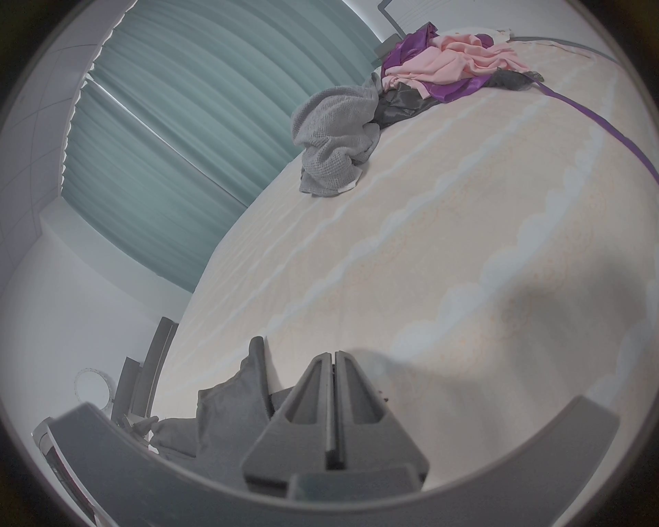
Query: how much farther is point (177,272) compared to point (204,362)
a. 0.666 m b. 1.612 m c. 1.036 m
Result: b.
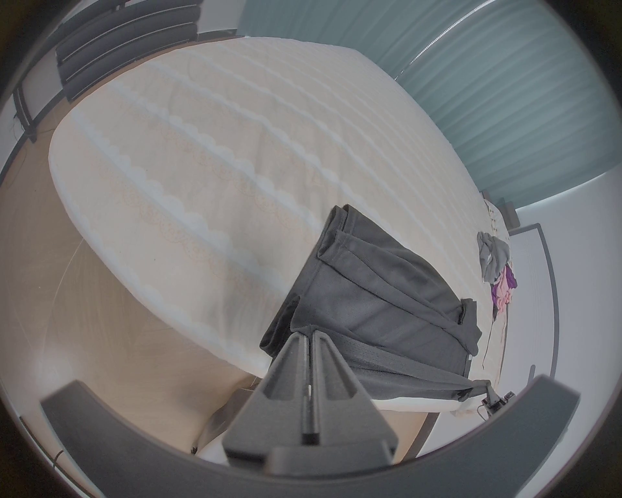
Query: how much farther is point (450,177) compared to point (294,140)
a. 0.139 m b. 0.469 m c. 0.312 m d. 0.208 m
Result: c.
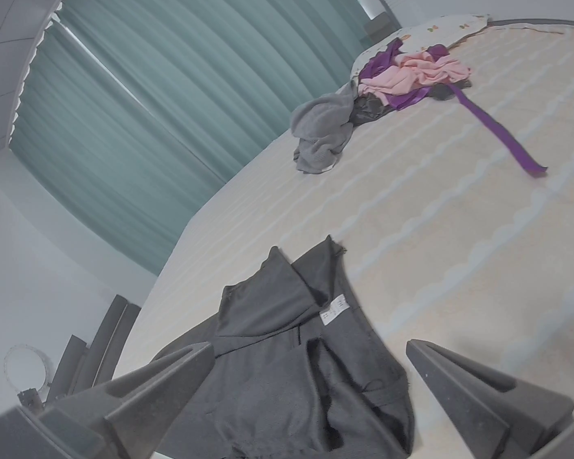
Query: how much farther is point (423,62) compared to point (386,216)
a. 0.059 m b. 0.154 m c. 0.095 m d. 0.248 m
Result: c.
